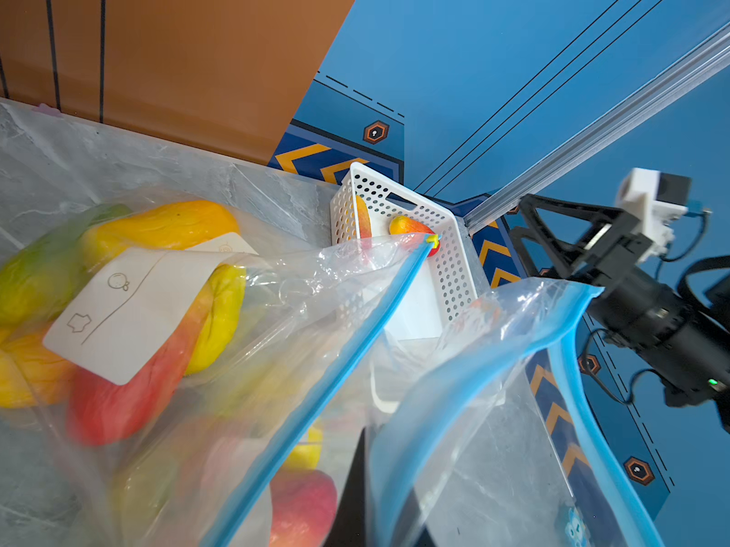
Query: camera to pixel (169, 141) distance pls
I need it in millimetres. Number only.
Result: 428
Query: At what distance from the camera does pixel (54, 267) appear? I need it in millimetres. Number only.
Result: 232
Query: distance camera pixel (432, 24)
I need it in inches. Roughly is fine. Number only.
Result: 15
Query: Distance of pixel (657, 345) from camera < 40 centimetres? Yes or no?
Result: Yes.
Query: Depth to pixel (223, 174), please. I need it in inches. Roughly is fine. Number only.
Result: 17
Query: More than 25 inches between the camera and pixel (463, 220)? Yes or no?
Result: Yes.
